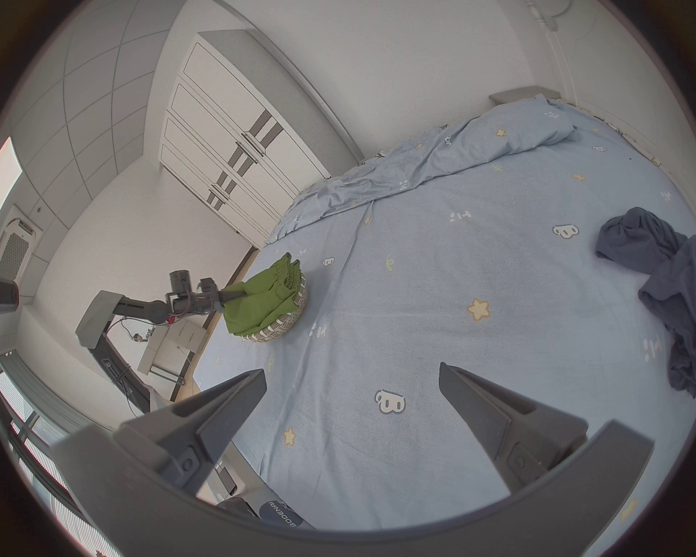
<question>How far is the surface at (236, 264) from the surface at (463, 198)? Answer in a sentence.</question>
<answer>The real-world distance between the surface at (236, 264) and the surface at (463, 198) is approximately 3468 millimeters.</answer>
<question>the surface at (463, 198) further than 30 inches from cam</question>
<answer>no</answer>
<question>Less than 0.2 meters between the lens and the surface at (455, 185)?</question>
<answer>no</answer>
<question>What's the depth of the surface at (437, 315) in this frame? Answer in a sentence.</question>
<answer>Measured from the camera, the surface at (437, 315) is 294 millimeters away.</answer>
